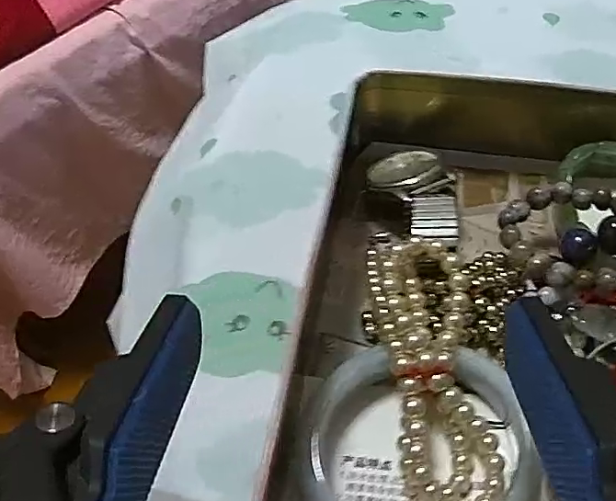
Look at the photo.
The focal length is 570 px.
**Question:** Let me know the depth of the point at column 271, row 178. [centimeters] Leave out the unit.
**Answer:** 25.3

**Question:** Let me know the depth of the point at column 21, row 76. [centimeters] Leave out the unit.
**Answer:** 63.4

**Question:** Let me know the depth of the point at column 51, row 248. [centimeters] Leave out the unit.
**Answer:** 77.1

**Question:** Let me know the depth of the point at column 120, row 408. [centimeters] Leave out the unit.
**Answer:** 8.6

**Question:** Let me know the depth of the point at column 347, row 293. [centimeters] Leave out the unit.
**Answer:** 20.8

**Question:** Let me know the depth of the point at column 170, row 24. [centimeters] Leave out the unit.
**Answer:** 71.5

